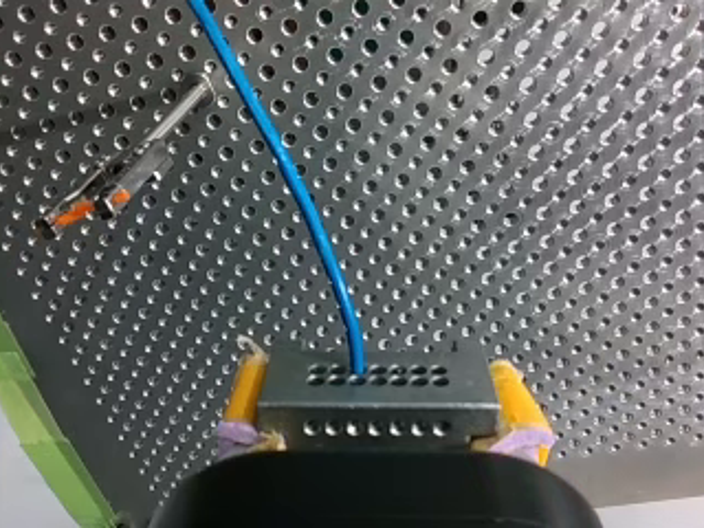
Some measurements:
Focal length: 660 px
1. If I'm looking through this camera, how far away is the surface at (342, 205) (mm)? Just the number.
416
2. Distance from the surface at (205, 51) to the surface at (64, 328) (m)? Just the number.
0.237
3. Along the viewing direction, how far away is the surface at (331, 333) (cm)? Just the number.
46.8
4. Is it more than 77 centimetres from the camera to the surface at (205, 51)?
no
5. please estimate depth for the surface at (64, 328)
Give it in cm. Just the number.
48.8
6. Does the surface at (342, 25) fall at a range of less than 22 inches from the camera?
yes
